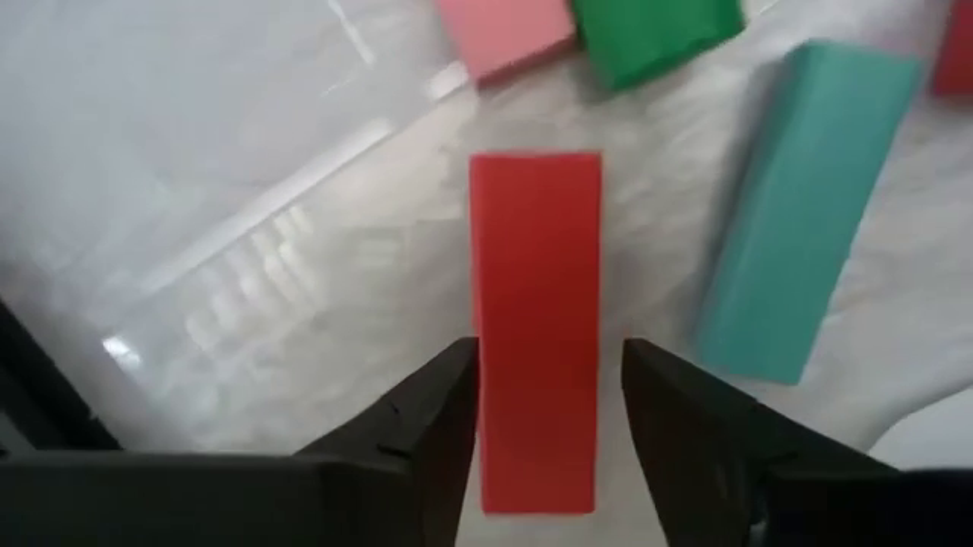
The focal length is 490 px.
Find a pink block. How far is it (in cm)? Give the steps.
Pixel: (510, 35)
Endpoints: (453, 44), (572, 44)
Apparent span = 572 - 453 = 119 px
Real span ≈ 2.6 cm
Distance = focal length * real span / apparent span = 490 * 2.6 / 119 = 10.7 cm
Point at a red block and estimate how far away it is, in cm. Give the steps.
Pixel: (534, 328)
Endpoints: (535, 152), (535, 512)
Apparent span = 512 - 152 = 360 px
Real span ≈ 8.7 cm
Distance = focal length * real span / apparent span = 490 * 8.7 / 360 = 11.8 cm
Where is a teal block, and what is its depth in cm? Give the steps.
Pixel: (798, 205)
Endpoints: (728, 374), (862, 47)
Apparent span = sqrt((862 - 728)^2 + (374 - 47)^2) = 353 px
Real span ≈ 7.6 cm
Distance = focal length * real span / apparent span = 490 * 7.6 / 353 = 10.5 cm
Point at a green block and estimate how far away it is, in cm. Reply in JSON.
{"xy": [656, 31], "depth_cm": 9.4}
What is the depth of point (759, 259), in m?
0.11
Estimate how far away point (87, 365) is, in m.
0.14
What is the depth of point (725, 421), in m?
0.07
